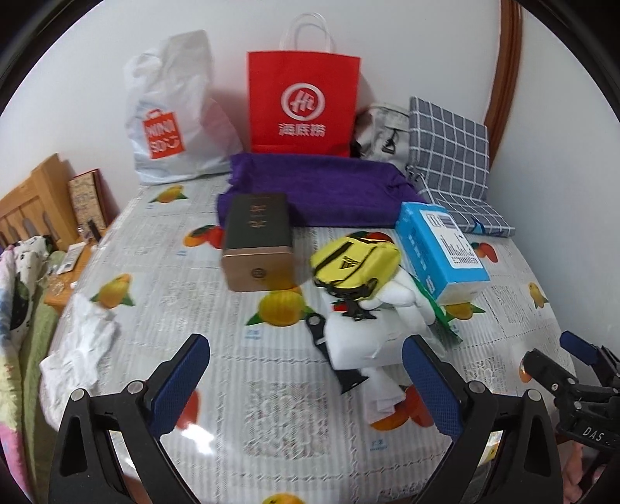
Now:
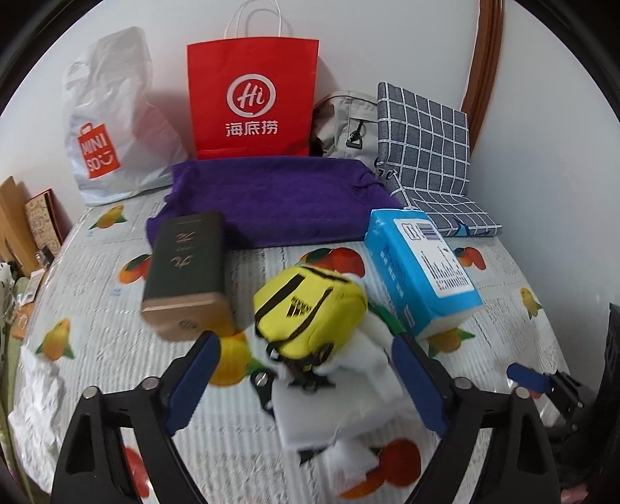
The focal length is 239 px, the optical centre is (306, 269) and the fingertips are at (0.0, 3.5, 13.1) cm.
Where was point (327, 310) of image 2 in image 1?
[374, 257]
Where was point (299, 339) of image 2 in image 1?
[352, 277]
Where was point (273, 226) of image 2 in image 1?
[324, 209]
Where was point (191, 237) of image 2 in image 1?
[262, 208]
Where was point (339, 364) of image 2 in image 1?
[380, 301]
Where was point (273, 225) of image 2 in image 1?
[324, 208]
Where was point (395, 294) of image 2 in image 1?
[420, 268]
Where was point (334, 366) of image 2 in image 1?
[376, 302]
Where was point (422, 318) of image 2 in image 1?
[440, 284]
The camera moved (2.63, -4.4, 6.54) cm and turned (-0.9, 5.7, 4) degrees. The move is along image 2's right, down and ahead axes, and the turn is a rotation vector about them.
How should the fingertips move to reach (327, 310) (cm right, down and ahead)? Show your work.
In image 1: (374, 257)
Lens distortion: small
Without the rotation = (374, 257) rotated by (0.9, -5.7, -4) degrees = (348, 250)
Parallax in y = 250 - 310 = -60 px
Pixels from centre = 250 - 269 = -19 px
Depth = (focal length · move down - pixels from centre · move ahead) / parallax = (239 · (-4.4) - (-19) · 6.54) / (-60) = (-1051.6 - (-124.26)) / (-60) = -927.34 / (-60) = 15.5 cm
Right of the camera = (x - centre x) · depth / focal length = (327 - 306) · 15.5 / 239 = 1.4 cm
Down from the camera = (y - centre y) · depth / focal length = (310 - 269) · 15.5 / 239 = 2.7 cm
From the fingertips = (right, down, depth) - fingertips = (1.4, 2.7, 15.5) - (0.0, 3.5, 13.1) = (1.4, -0.8, 2.4) cm
Between the fingers? no
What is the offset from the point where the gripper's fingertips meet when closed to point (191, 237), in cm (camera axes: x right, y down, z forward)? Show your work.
In image 1: (262, 208)
Lens distortion: too large to triangulate
Estimated depth ≈ 21.6 cm
Right of the camera ≈ -11.4 cm
Down from the camera ≈ -3.2 cm
From the fingertips = (right, down, depth) - fingertips = (-11.4, -3.2, 21.6) - (0.0, 3.5, 13.1) = (-11.4, -6.7, 8.5) cm
Between the fingers? no
